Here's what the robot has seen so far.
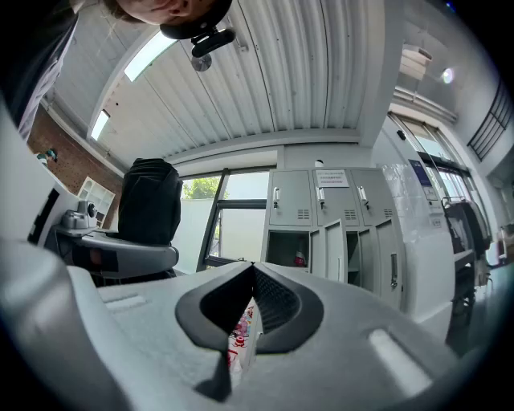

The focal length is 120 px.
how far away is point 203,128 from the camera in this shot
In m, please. 1.68
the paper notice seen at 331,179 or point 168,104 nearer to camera paper notice seen at 331,179
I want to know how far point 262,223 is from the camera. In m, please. 1.63
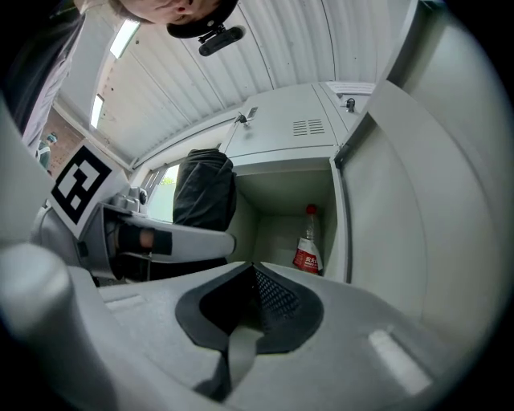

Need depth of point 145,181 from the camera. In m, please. 2.54
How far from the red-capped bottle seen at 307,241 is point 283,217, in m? 0.26
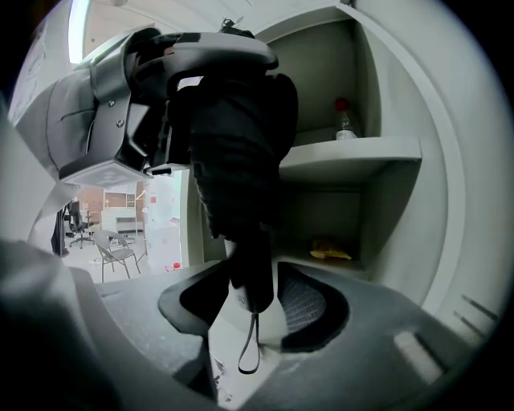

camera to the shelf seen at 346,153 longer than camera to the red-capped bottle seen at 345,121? no
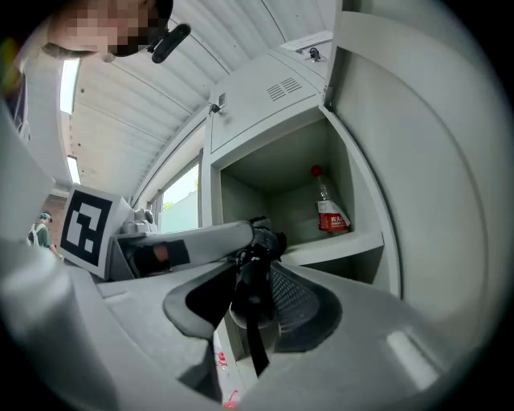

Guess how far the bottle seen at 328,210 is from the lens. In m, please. 0.31
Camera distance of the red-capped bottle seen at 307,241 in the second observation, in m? 0.33
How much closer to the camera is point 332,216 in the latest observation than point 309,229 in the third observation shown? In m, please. 0.13
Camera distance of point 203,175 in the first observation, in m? 2.26
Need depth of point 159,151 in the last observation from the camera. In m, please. 1.73
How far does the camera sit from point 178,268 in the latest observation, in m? 0.08
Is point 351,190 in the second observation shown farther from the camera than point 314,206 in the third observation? no
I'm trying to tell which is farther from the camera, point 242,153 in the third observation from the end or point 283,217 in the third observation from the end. point 283,217 in the third observation from the end
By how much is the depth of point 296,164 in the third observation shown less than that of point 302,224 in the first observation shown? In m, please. 0.55
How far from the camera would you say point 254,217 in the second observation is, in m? 0.55
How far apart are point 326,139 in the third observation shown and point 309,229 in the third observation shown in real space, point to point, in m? 0.36
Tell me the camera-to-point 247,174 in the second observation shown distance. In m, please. 0.27
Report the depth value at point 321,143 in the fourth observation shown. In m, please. 0.28
